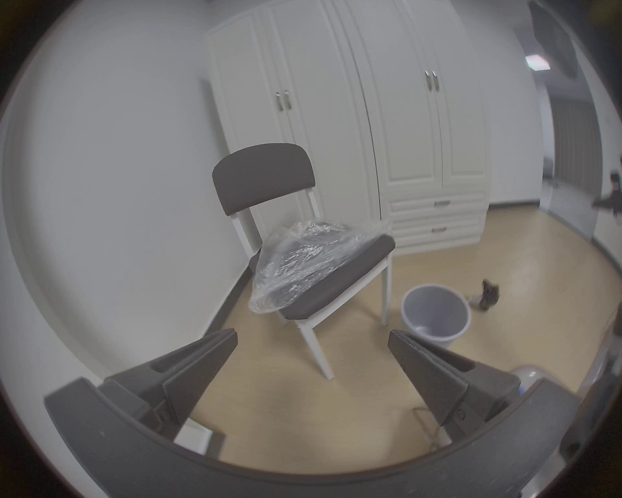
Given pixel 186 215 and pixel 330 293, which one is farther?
pixel 186 215

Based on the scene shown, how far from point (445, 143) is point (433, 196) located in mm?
315

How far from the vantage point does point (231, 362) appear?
2.207ft

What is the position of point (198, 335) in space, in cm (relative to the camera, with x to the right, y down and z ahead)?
(-58.4, 44.5, 71.7)

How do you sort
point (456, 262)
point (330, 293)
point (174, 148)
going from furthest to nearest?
point (456, 262) > point (174, 148) > point (330, 293)

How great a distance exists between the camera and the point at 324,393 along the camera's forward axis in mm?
496

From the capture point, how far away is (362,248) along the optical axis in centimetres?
42.8

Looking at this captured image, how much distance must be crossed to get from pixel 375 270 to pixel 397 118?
0.79 meters

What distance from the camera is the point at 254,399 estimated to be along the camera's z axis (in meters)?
0.51

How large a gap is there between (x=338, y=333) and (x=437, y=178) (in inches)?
39.10

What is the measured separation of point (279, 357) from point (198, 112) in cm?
150.8

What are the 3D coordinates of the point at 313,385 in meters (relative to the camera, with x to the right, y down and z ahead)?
(0.009, 0.515, 0.533)

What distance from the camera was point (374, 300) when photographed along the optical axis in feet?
2.70

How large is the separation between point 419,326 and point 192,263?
3.717 feet

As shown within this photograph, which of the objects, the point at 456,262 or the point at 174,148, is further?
the point at 456,262

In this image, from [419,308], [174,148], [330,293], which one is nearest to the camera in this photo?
[330,293]

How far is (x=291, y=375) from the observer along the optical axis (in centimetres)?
58.5

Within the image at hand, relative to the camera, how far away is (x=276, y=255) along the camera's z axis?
412 mm

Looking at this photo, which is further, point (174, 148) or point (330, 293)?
point (174, 148)

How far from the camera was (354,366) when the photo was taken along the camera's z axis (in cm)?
56.1

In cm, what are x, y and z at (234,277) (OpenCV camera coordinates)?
(-53.3, 18.8, 109.9)

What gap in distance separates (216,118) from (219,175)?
3.290 ft

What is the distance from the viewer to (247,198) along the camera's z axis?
1.781ft
